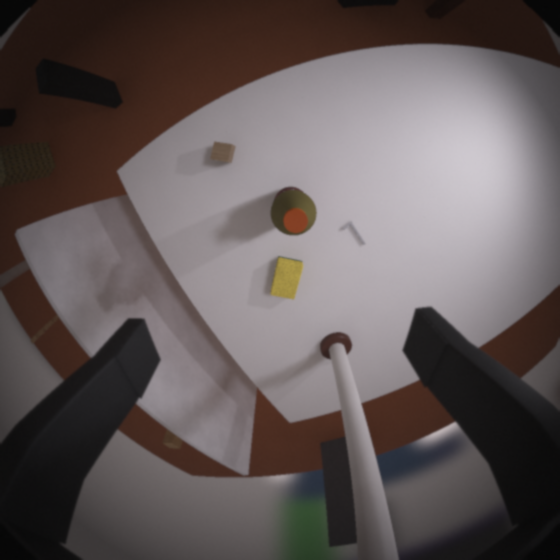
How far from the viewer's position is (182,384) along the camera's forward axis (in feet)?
2.05

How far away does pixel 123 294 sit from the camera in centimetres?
54.2

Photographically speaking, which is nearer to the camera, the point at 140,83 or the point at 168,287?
the point at 168,287

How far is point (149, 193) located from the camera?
440 millimetres

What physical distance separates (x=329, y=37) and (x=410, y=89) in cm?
118.4

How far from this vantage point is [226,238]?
0.49 metres

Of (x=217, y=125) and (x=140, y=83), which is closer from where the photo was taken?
(x=217, y=125)

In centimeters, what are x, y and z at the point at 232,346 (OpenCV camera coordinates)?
(-13.5, 18.8, 62.4)

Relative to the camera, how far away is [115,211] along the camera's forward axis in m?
0.59

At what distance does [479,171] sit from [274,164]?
1.740 ft

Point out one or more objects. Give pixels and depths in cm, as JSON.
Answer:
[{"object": "bottle", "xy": [294, 215], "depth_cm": 27.4}, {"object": "sponge", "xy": [286, 277], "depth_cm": 49.6}, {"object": "hex key", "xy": [355, 230], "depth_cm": 47.0}, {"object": "block", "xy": [222, 152], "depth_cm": 37.7}]

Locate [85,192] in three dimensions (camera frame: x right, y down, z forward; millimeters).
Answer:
(-1509, -679, 1242)

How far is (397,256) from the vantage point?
50.0cm

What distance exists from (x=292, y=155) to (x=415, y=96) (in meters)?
0.33

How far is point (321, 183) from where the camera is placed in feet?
1.43

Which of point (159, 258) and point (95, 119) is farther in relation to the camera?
point (95, 119)

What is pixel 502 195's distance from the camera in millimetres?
405

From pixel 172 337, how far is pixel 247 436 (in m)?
0.52
